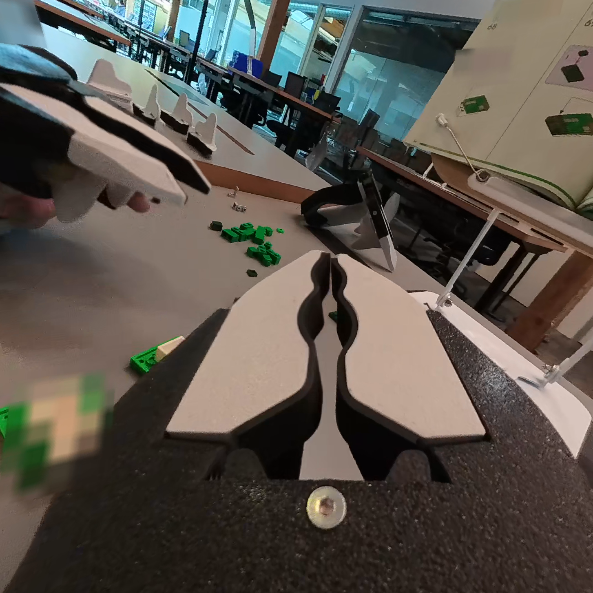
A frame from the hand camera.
Query: What is the direct line distance between point [280, 172] and point [186, 162] in cm?
Result: around 43.5cm
Query: Point [463, 113] and point [554, 149]: distance in cm?
Result: around 10.0cm
Query: What distance separates point [463, 113] from the camera in cm?
Result: around 31.3cm
